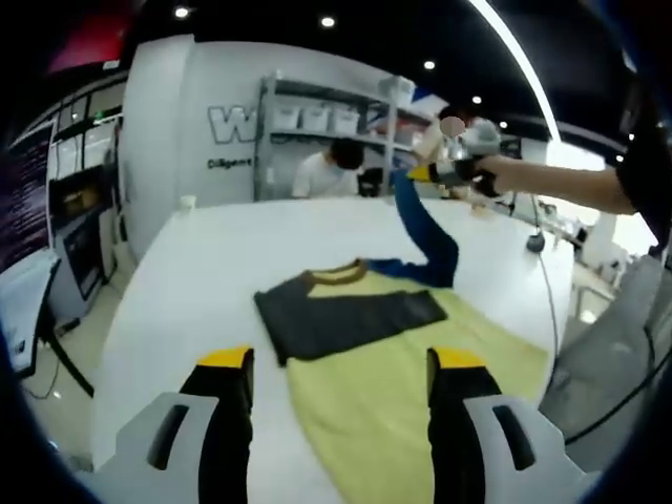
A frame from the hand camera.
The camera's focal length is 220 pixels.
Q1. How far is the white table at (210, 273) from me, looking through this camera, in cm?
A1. 41.2 cm.

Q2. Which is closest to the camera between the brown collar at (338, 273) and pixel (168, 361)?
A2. Pixel (168, 361).

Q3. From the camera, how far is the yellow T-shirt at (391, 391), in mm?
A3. 217 mm.

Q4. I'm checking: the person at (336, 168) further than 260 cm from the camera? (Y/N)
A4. N.

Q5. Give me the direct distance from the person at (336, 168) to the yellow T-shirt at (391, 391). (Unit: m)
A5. 1.430 m.

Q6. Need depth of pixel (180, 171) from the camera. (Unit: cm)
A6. 189.5 cm.

